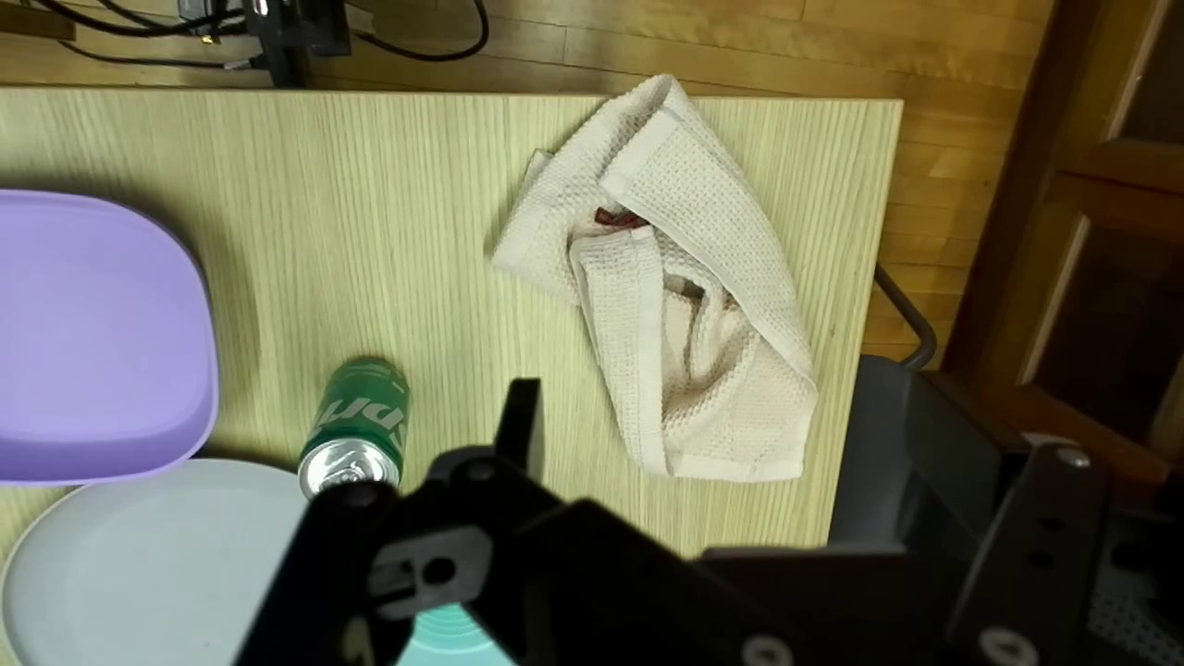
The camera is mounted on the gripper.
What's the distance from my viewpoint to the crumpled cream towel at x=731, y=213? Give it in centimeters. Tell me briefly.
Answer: 46.3 centimetres from the camera.
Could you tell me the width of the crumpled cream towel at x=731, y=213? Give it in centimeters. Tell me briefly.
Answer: About 15.6 centimetres across.
